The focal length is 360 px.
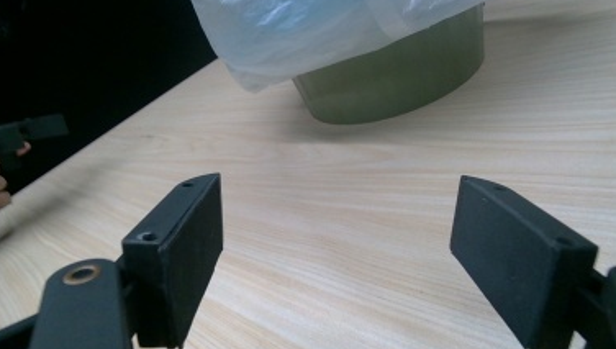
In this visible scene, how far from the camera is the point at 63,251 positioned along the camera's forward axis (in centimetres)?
31.8

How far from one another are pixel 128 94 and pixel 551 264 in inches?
50.93

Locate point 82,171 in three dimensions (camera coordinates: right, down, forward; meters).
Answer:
(-0.327, -0.005, 0.510)

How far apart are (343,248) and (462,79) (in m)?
0.17

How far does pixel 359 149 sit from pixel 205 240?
187 mm

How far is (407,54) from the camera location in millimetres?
249

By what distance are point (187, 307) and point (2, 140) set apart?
1.234ft

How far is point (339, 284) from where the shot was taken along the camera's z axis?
0.17m

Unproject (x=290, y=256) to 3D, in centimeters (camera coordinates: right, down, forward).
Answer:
(-1.0, 4.5, 19.8)

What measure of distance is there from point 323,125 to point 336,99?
0.112 feet

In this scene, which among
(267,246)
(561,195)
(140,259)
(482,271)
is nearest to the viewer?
(140,259)

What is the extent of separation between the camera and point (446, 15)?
215 mm

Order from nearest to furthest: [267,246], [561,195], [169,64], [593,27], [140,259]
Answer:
[140,259]
[561,195]
[267,246]
[593,27]
[169,64]

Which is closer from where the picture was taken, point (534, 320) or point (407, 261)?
point (534, 320)

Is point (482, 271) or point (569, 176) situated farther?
point (569, 176)

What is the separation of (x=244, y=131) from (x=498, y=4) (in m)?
0.31

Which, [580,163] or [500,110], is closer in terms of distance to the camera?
[580,163]

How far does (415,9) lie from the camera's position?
21.1 cm

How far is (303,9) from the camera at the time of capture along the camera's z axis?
222mm

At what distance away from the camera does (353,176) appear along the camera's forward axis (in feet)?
0.78

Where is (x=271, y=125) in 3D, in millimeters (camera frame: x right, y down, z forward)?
(-38, -50, 362)

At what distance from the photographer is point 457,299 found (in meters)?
0.14

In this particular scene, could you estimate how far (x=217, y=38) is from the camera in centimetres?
26.2
